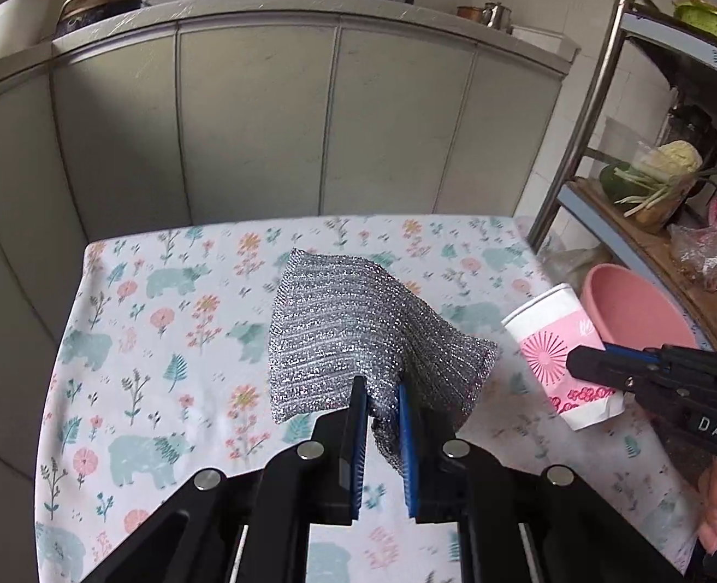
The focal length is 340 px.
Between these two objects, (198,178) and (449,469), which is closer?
(449,469)

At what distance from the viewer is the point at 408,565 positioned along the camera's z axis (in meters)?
0.143

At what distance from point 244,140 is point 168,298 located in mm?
682

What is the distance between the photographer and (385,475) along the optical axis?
0.184 m

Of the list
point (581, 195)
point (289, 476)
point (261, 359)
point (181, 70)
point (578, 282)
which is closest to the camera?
point (289, 476)

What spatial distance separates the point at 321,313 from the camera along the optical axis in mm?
145

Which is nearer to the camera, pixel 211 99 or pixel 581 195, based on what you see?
pixel 581 195

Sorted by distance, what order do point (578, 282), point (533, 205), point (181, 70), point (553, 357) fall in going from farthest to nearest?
point (533, 205) → point (181, 70) → point (578, 282) → point (553, 357)

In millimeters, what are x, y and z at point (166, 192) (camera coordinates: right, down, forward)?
(-550, -282, 819)

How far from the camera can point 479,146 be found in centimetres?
97.9

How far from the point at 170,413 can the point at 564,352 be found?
0.821 ft

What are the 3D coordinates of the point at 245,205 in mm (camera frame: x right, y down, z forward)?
(-336, -253, 936)

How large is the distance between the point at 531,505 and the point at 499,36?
3.530 ft

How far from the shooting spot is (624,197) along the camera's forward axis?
0.439m

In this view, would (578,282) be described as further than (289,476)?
Yes

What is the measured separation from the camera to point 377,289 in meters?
0.146

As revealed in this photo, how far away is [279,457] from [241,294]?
0.733 feet

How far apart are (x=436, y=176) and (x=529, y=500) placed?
1.086 m

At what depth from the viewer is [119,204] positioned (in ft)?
2.571

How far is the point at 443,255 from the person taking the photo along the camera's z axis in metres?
0.353

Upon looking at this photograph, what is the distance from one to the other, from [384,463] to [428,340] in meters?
0.097

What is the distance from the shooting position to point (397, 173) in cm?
99.5

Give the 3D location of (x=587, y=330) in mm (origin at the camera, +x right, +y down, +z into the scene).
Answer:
(123, 21, 151)
